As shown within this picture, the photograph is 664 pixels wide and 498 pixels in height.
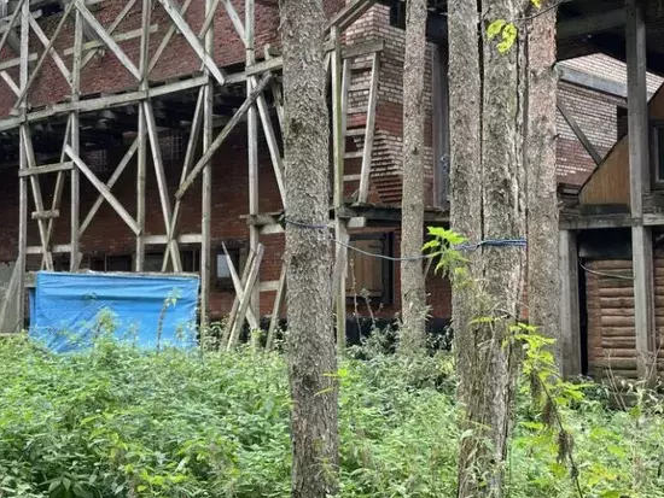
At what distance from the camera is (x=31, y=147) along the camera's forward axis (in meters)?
21.2

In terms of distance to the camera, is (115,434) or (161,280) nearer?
(115,434)

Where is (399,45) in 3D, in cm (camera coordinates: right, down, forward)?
(113, -346, 1571)

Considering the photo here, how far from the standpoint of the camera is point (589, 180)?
44.4ft

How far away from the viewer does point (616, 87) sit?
17180 millimetres

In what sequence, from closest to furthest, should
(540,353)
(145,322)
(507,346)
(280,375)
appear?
(540,353), (507,346), (280,375), (145,322)

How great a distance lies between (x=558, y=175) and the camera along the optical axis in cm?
1736

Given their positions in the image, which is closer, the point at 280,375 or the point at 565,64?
the point at 280,375

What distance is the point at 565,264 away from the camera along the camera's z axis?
1338 cm

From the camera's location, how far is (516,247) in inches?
195

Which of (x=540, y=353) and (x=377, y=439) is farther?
(x=377, y=439)

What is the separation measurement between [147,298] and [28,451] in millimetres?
8318

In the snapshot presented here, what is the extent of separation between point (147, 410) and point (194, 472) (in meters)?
0.88

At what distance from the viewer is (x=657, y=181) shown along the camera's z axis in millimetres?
12901

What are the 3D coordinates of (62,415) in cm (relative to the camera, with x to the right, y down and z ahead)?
(-191, 118, 705)

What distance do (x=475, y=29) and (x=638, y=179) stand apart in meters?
4.68

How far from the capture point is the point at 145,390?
8015 millimetres

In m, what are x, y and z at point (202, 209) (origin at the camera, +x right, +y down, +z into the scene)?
(-2.43, -0.77, 18.17)

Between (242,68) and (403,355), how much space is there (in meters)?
7.94

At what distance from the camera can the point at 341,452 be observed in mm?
5789

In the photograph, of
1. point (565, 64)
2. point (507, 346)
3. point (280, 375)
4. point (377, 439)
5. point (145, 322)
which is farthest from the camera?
point (565, 64)

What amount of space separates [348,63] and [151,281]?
4722 mm

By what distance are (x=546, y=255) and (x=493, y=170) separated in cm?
548
